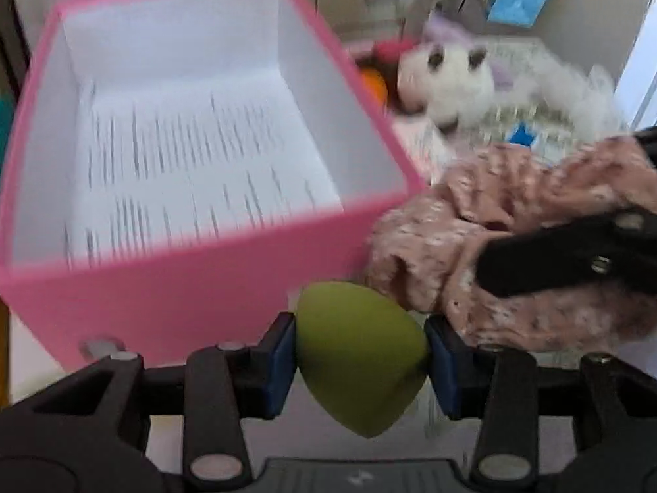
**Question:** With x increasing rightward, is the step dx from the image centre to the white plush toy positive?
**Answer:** yes

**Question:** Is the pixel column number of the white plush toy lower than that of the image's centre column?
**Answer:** no

